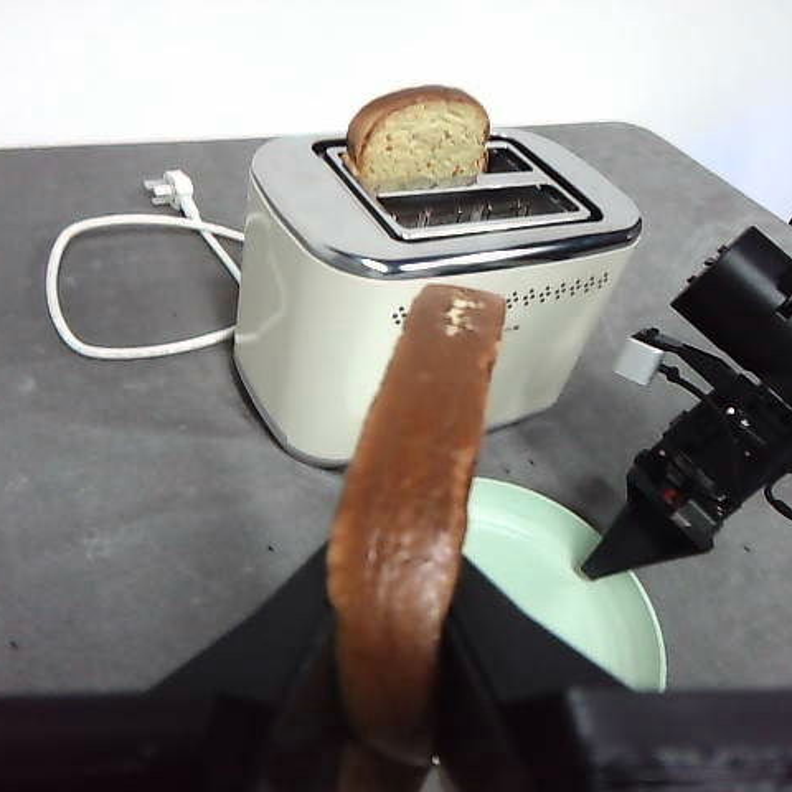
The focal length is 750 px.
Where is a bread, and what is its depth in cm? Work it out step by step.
Location: (416, 139)
Endpoints: (412, 87), (422, 187)
Size in pixels = √((422 - 412)² + (187 - 87)²) = 100 px
Real size ≈ 6.1 cm
Depth = focal length · real size / size in pixels = 750 · 6.1 / 100 = 45.8 cm
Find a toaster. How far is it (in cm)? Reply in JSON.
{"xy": [542, 231], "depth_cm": 45.0}
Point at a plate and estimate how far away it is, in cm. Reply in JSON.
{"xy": [527, 540], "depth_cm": 48.2}
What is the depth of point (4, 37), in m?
0.669
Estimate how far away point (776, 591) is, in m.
0.524
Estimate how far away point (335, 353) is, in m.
0.438
